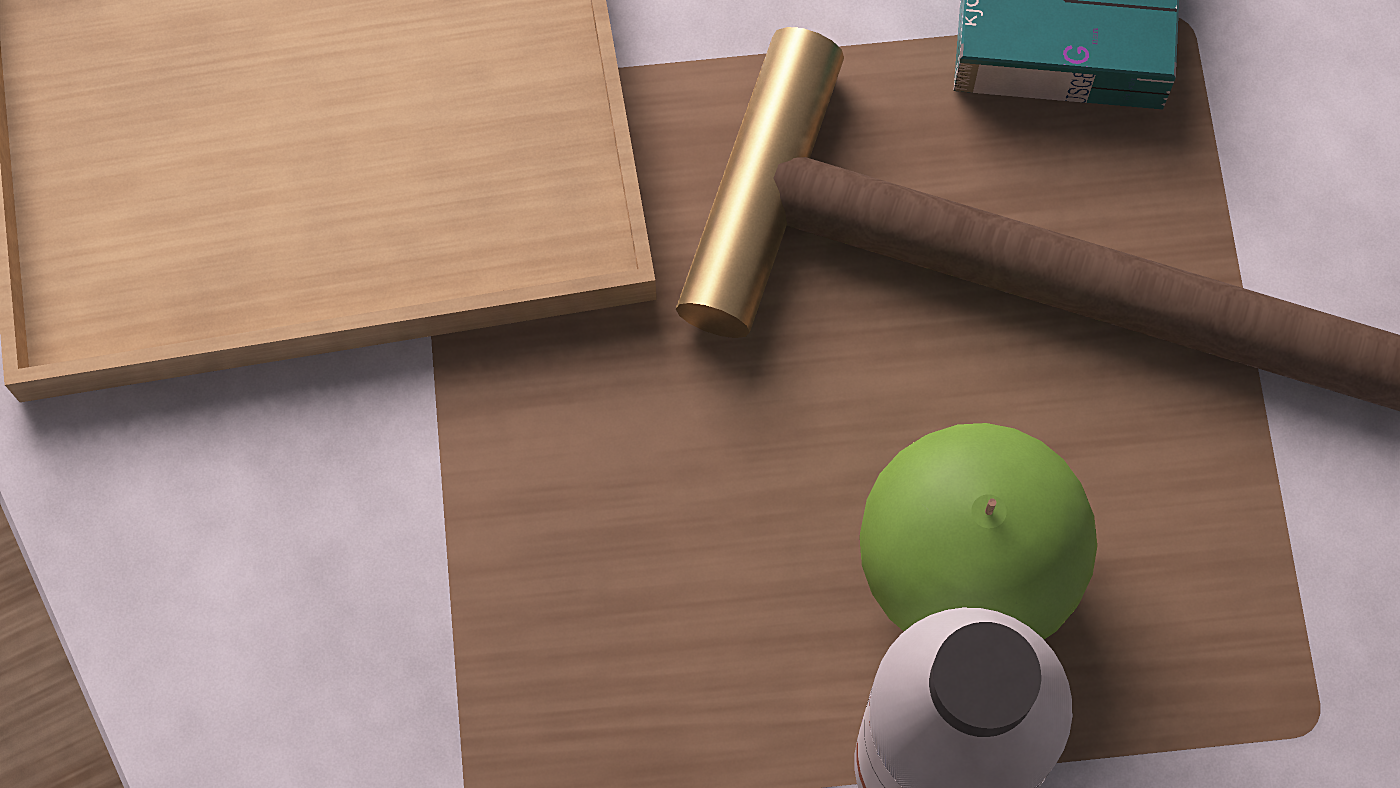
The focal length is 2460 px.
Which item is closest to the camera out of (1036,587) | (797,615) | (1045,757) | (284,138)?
(1045,757)

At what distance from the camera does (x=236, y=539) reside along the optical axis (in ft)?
2.759

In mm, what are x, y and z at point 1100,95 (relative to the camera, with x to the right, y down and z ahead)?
(144, -107, 883)

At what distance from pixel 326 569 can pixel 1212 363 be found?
314mm

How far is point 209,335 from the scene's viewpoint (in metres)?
0.861

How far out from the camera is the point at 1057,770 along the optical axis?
2.670 ft

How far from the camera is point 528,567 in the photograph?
0.837 m

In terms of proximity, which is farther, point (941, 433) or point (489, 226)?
point (489, 226)

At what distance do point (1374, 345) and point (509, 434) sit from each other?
296 millimetres

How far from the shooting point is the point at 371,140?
884 mm

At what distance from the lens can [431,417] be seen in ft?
2.803

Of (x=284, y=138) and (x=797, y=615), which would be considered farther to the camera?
(x=284, y=138)

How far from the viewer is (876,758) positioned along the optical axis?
0.738m

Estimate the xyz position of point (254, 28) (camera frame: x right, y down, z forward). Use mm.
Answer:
(-163, -133, 899)

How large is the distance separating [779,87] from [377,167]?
0.147 m

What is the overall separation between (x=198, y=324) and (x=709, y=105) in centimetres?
19.8

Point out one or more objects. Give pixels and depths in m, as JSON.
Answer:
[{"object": "bottle", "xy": [964, 706], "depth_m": 0.678}]

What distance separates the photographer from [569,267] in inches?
34.18
